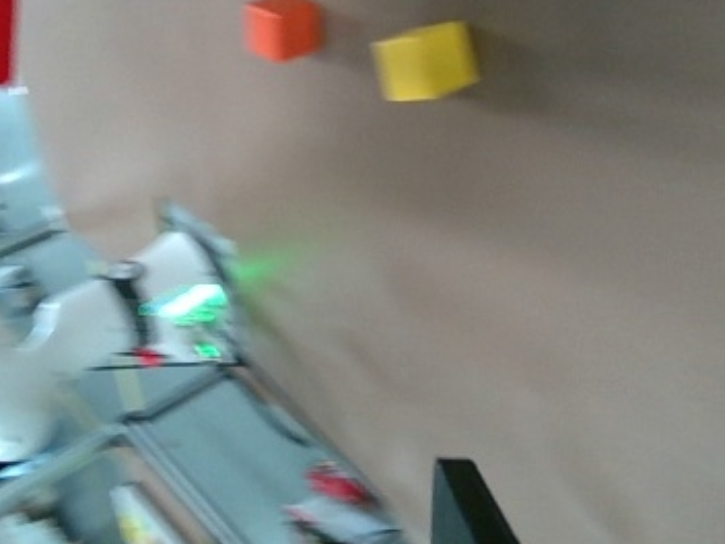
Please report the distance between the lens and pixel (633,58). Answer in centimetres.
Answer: 52.9 cm
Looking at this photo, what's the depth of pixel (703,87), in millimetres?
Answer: 504 mm
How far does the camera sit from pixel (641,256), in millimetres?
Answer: 596 mm
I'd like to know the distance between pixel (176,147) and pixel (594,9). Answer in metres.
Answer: 0.694 m
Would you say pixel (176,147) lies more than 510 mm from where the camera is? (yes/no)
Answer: yes
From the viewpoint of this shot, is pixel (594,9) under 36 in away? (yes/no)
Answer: yes
